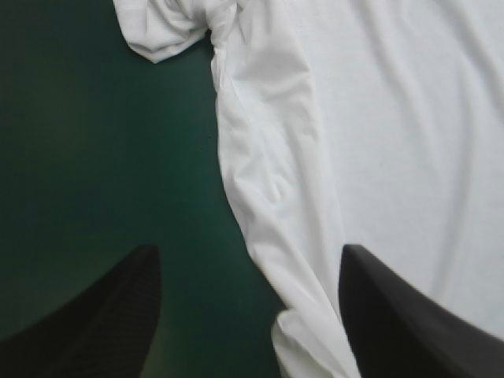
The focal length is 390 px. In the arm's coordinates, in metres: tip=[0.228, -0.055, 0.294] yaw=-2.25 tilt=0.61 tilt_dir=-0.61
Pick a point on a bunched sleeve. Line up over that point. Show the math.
Bunched sleeve: at (164, 31)
Where the gripper would land: (264, 267)
Gap right in the picture ≈ -0.090 m
Gap up in the picture ≈ 0.232 m
Picture right, in the arm's axes = (cos(yaw), sin(yaw)) = (cos(-2.25), sin(-2.25)) = (-0.628, -0.778)
Picture up, in the arm's axes = (-sin(yaw), cos(yaw)) = (0.778, -0.628)
Move = gap right · picture right + gap up · picture up = -0.090 · (-0.628, -0.778) + 0.232 · (0.778, -0.628) = (0.237, -0.076) m
New position = tip + move = (0.228, -0.055) + (0.237, -0.076) = (0.465, -0.131) m
Distance to move = √(0.237² + (-0.076)²) = 0.249 m
Already lined up (within 0.02 m)? 0.249 ≥ 0.02, so no
